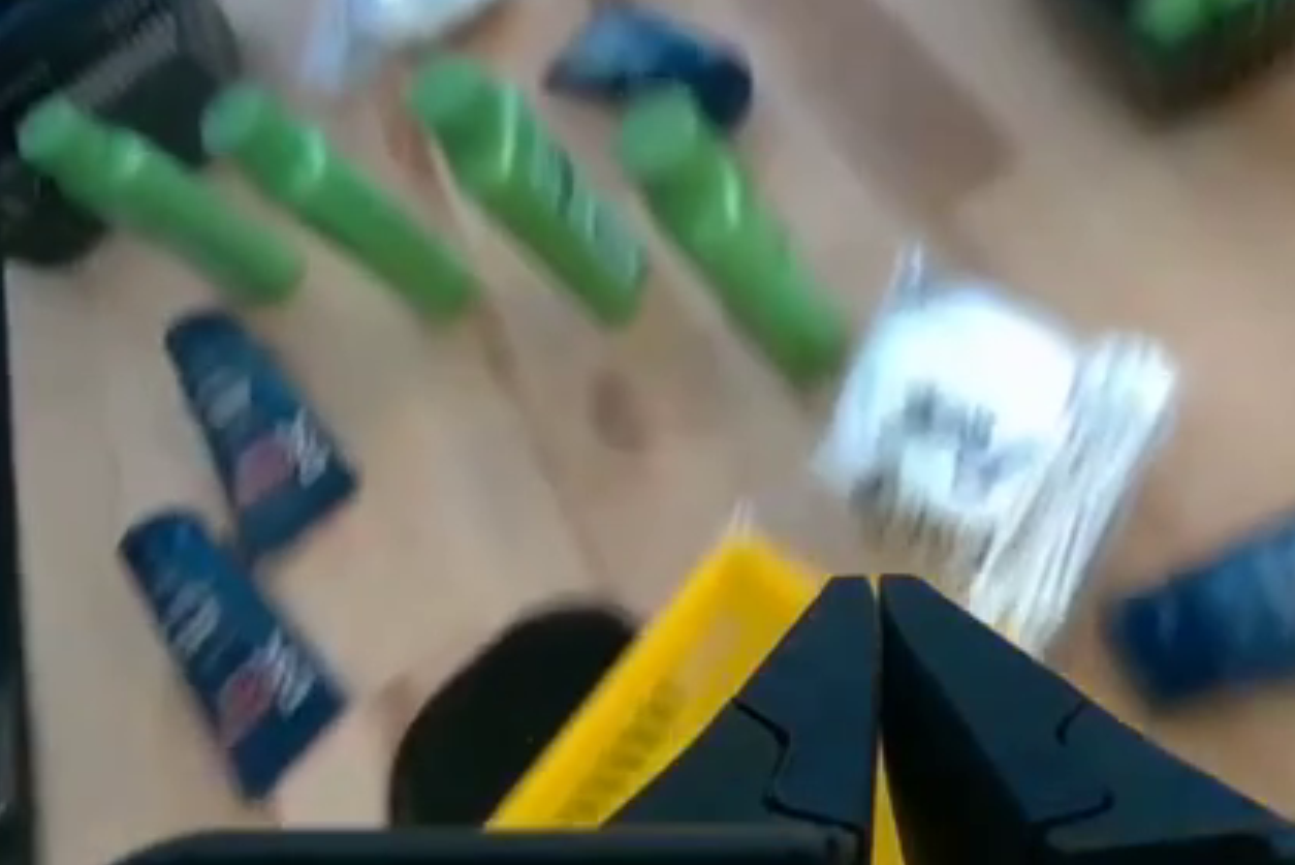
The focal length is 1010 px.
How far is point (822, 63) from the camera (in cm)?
35.1
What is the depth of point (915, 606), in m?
0.095
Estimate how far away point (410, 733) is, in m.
0.302
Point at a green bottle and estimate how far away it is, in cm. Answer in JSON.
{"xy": [512, 168], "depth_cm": 27.6}
